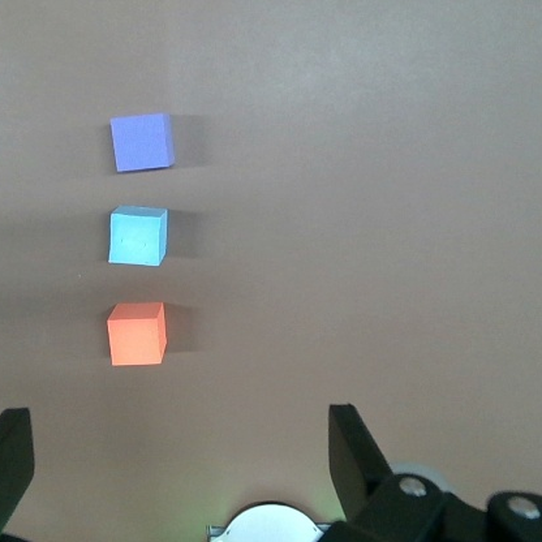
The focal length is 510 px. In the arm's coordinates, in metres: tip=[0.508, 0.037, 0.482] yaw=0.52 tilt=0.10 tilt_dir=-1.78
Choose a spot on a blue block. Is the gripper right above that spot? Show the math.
Blue block: pixel (142, 138)
Going straight down, the gripper lands at: (228, 204)
Gap right in the image ≈ -0.095 m
Gap up in the image ≈ 0.084 m
Image right, in the arm's axes = (cos(yaw), sin(yaw)) = (cos(0.52), sin(0.52)) = (0.868, 0.497)
Image up, in the arm's axes = (-sin(yaw), cos(yaw)) = (-0.497, 0.868)
Move = gap right · image right + gap up · image up = -0.095 · (0.868, 0.497) + 0.084 · (-0.497, 0.868) = (-0.124, 0.026) m
Target = tip + move = (0.508, 0.037) + (-0.124, 0.026) = (0.384, 0.063) m
Distance to move = √((-0.124)² + 0.026²) = 0.127 m
Lined up (within 0.02 m)? 0.127 ≥ 0.02, so no
